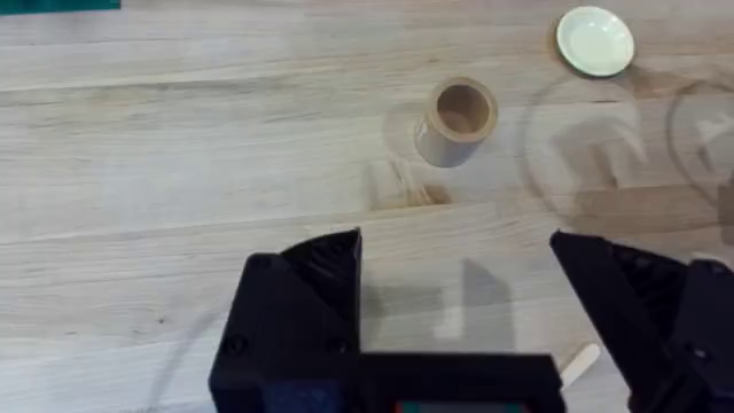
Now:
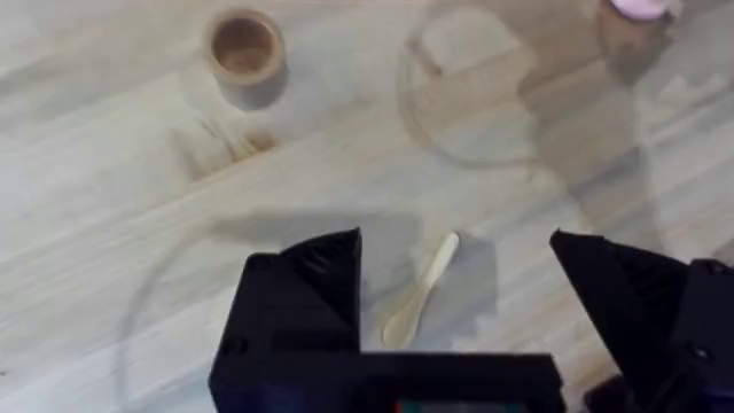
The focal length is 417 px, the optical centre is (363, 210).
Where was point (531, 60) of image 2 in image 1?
[708, 201]
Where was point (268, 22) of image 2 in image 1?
[490, 97]
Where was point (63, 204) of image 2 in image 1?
[259, 193]
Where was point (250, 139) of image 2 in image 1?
[428, 190]
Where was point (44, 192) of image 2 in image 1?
[248, 178]
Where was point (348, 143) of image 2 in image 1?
[513, 222]
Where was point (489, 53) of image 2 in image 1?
[666, 182]
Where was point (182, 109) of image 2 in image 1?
[379, 147]
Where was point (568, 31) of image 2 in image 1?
out of view
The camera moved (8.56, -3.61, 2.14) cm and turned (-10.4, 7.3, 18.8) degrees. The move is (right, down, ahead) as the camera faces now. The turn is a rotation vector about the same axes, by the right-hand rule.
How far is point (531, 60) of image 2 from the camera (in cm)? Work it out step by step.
Match in image 1: (708, 201)
Lens distortion: small
With the camera's turn undone = (708, 201) rotated by (10.4, -7.3, -18.8) degrees = (608, 31)
Disparity in x = 608 - 531 = 77 px
Pixels from centre = 608 - 363 = 245 px
Depth = (focal length * move right - pixels from centre * move ahead) / disparity = (417 * 8.56 - 245 * 2.14) / 77 = (3569.52 - 524.3) / 77 = 3045.22 / 77 = 39.5 cm
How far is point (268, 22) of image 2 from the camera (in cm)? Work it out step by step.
Match in image 1: (490, 97)
Lens distortion: small
With the camera's turn undone = (490, 97) rotated by (10.4, -7.3, -18.8) degrees = (384, -13)
Disparity in x = 384 - 268 = 116 px
Pixels from centre = 384 - 363 = 21 px
Depth = (focal length * move right - pixels from centre * move ahead) / disparity = (417 * 8.56 - 21 * 2.14) / 116 = (3569.52 - 44.94) / 116 = 3524.58 / 116 = 30.4 cm
